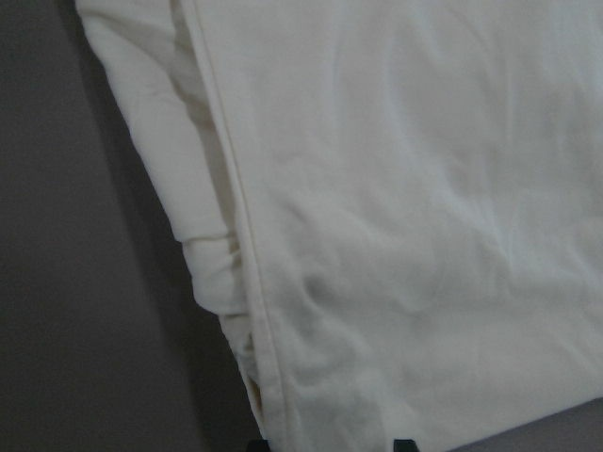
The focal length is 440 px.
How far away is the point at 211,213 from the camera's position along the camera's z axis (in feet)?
0.46

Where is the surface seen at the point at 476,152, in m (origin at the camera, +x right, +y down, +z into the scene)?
(0.074, -0.032, 0.185)

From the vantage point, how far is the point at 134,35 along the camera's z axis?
145 millimetres

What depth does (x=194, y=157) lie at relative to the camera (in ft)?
0.47

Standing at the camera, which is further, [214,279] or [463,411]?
[463,411]

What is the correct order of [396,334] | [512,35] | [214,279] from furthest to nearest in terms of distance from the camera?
1. [512,35]
2. [396,334]
3. [214,279]

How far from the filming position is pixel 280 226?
0.14 metres

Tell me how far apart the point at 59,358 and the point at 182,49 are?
11.3 centimetres

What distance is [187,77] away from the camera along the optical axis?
147 mm

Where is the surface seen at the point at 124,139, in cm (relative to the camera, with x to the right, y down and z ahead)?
(-6.2, -3.1, 15.4)

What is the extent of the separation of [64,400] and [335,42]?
162mm

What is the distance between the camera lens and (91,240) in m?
0.15

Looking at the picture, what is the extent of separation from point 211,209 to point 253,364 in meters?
0.05

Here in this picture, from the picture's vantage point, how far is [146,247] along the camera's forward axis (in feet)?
0.51

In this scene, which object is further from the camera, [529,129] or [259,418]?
[529,129]

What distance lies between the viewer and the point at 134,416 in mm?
155

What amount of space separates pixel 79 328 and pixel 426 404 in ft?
0.43

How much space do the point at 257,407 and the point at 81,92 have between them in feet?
0.40

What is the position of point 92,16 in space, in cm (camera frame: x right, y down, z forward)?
(-6.9, -7.0, 14.3)

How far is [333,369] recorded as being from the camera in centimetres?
14.9

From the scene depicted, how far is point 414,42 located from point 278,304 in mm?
120

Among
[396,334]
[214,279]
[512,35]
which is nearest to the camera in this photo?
[214,279]
